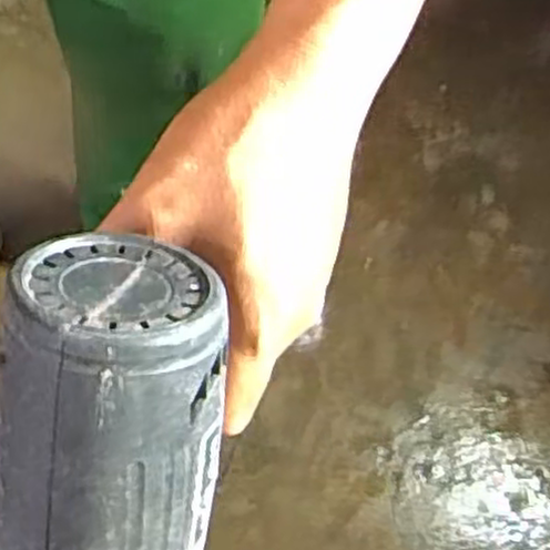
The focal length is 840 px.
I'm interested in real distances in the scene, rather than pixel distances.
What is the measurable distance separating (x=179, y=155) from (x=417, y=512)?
920mm

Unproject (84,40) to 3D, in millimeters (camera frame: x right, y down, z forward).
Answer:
(-149, -183, 647)

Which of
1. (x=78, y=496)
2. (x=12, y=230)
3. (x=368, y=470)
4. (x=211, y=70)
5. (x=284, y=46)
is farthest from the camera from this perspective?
(x=12, y=230)

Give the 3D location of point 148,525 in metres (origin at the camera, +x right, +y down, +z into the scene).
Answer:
(-0.036, 0.071, 0.237)

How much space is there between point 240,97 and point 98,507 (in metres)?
0.136

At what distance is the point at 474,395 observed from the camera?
1145 mm

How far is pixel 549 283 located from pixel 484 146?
0.234 metres

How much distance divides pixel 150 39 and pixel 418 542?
756 mm

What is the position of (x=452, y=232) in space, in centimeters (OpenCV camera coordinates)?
(25.5, -6.1, 123.6)

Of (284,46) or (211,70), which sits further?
(211,70)

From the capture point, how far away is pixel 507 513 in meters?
1.095

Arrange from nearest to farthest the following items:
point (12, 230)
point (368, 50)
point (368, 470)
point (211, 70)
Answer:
point (368, 50) → point (211, 70) → point (368, 470) → point (12, 230)

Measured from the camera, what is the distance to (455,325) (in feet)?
3.881

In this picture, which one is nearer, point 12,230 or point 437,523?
point 437,523

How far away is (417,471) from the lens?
111.2 centimetres

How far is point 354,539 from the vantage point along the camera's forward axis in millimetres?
1046

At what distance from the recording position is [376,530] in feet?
3.465

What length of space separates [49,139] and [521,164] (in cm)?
72.3

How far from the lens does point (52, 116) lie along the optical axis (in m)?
1.281

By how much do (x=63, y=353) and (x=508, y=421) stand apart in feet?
3.310

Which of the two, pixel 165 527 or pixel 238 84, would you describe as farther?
pixel 238 84

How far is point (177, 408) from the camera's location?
0.225 meters

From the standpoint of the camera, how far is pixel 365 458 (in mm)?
1082
